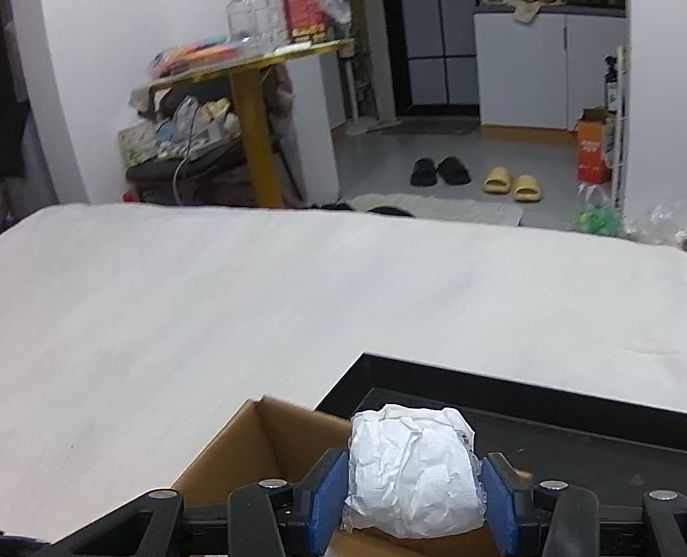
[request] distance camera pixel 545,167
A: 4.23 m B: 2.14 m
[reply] B
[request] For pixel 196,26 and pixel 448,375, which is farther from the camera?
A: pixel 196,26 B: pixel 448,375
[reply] A
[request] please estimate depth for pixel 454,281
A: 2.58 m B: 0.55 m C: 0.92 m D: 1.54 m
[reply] B
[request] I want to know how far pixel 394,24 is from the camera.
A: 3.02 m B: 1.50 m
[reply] A
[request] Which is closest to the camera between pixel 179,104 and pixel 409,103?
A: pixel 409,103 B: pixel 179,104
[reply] B
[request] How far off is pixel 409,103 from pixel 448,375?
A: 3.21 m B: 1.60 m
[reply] A
